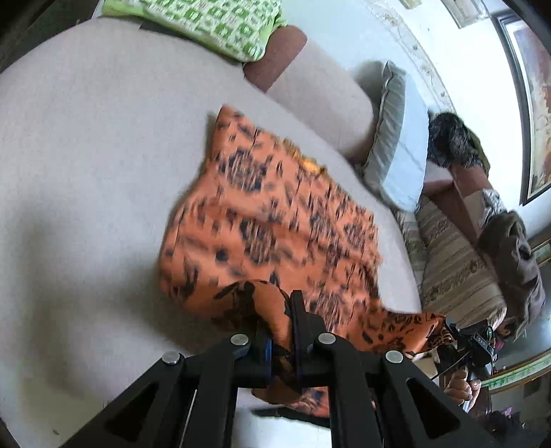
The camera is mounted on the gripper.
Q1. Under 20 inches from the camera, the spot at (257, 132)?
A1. yep

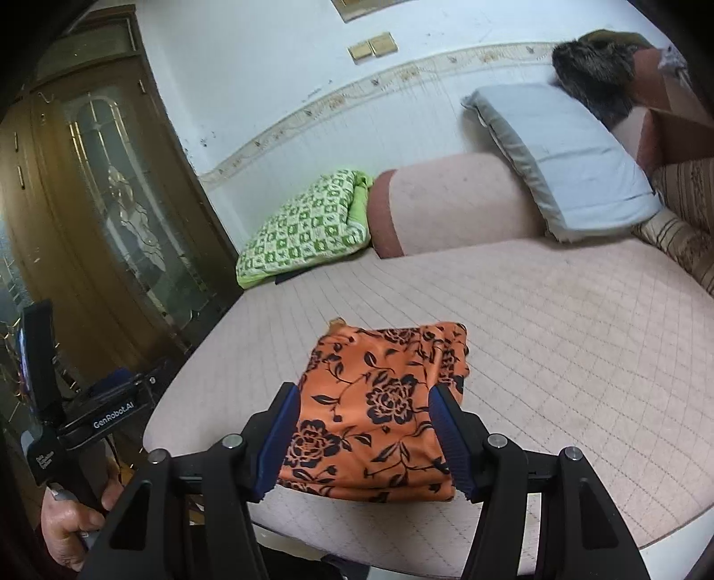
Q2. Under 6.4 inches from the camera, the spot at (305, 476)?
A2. nope

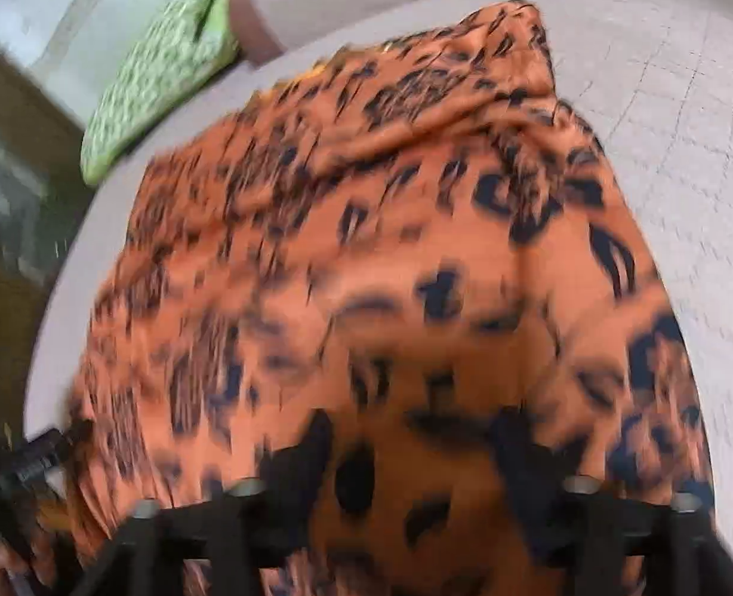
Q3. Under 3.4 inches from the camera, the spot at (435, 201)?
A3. nope

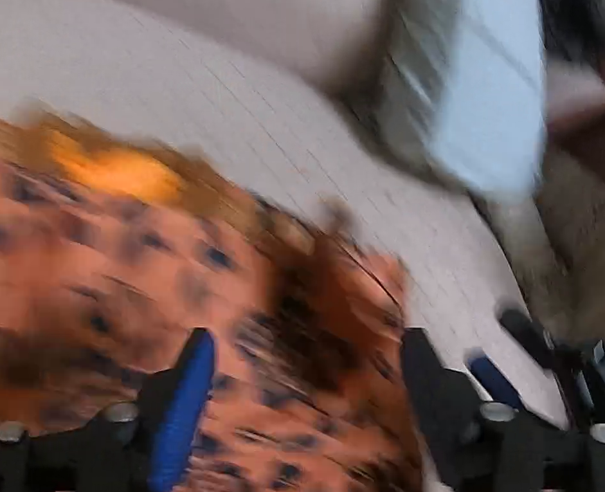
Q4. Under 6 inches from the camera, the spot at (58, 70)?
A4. nope

